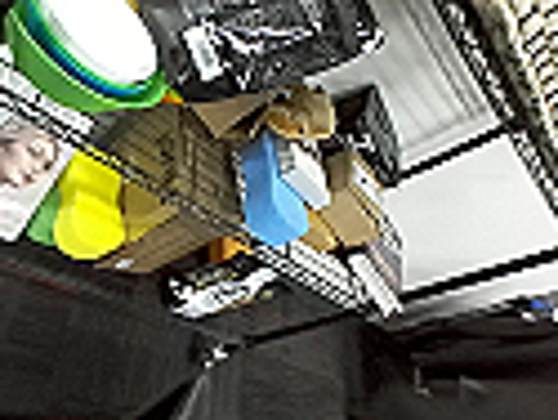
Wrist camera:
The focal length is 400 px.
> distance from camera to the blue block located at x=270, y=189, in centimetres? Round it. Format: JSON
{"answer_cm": 67}
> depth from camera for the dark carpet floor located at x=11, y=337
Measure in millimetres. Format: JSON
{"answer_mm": 843}
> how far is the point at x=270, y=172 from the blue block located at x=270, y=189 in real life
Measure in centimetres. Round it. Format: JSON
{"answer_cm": 5}
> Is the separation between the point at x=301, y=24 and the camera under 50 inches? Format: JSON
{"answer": true}
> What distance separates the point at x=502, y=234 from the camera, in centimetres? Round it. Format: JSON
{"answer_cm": 142}
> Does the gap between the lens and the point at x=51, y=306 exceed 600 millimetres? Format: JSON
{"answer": true}
